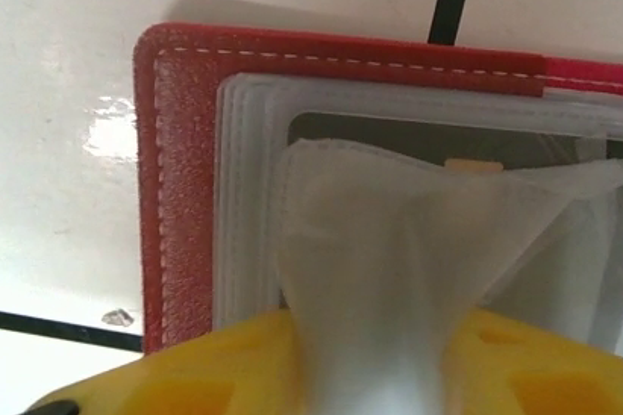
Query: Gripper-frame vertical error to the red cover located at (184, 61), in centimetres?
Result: up 4.1 cm
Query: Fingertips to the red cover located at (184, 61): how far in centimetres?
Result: 5.1 cm
